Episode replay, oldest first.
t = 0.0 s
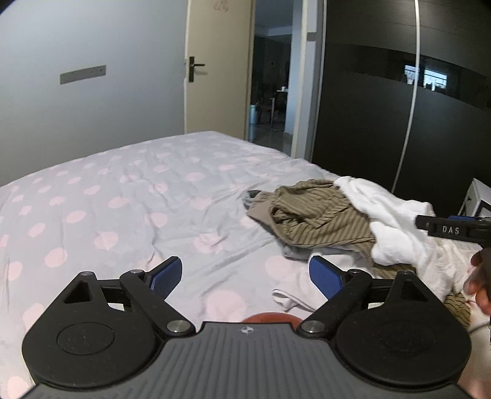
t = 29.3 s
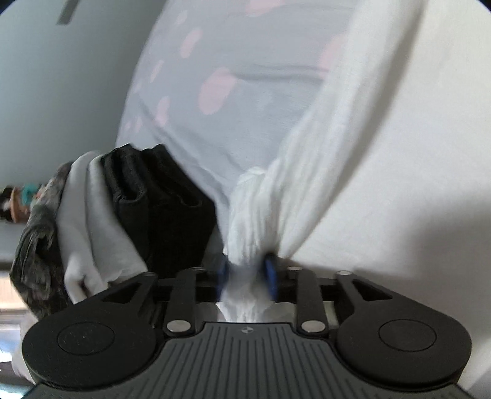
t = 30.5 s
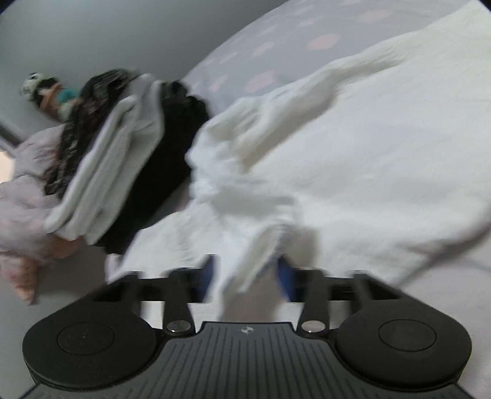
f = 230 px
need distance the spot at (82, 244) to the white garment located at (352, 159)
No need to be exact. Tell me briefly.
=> Roughly 1.4 m in a straight line.
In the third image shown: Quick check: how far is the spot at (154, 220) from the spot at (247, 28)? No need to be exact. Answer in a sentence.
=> I get 0.8 m.
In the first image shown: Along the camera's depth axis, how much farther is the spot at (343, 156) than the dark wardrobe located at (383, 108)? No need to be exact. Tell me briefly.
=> Something like 0.4 m.
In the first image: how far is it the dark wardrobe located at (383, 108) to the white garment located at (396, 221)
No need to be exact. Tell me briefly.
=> Roughly 1.4 m in a straight line.
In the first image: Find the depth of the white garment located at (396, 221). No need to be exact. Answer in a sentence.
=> That's 0.3 m.
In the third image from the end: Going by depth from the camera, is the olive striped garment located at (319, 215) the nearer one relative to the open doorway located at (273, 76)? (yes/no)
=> yes
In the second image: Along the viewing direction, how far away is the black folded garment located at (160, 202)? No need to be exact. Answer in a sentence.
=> It's 0.2 m away.
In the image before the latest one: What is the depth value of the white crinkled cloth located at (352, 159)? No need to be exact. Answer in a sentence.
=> The depth is 0.1 m.
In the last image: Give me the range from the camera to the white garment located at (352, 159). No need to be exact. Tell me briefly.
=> About 0.2 m from the camera.
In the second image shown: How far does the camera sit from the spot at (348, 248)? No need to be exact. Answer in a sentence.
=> I'd estimate 0.1 m.
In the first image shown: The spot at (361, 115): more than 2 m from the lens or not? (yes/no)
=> no
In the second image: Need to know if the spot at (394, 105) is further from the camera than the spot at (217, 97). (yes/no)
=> no
